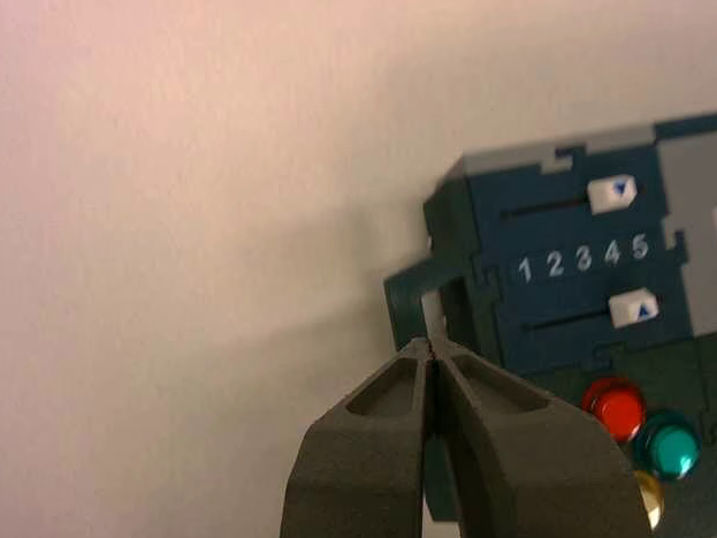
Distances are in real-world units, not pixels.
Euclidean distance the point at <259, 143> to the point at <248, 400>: 164 mm
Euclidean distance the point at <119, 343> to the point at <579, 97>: 341 mm
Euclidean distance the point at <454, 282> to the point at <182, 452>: 201 mm
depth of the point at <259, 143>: 326 mm
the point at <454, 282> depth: 258 mm
